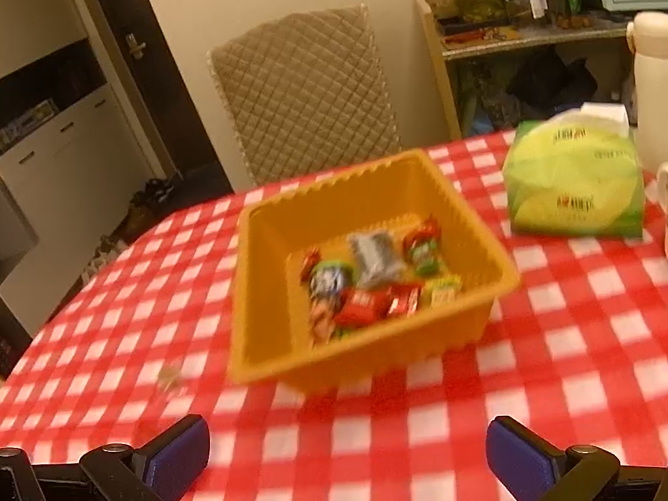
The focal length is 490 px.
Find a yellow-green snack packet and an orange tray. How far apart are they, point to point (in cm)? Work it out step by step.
Yellow-green snack packet: pixel (572, 175), depth ≈ 39.4 cm
Orange tray: pixel (394, 192), depth ≈ 53.8 cm
Offset in the image plane ≈ 14.9 cm
Depth offset = 53.8 − 39.4 = 14.4 cm
Straight-line distance = √(offset in the image plane² + depth offset²) = √(14.9² + 14.4²) = 20.7 cm
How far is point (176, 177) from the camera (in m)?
3.259
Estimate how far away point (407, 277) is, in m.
0.461
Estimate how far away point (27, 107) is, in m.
2.280
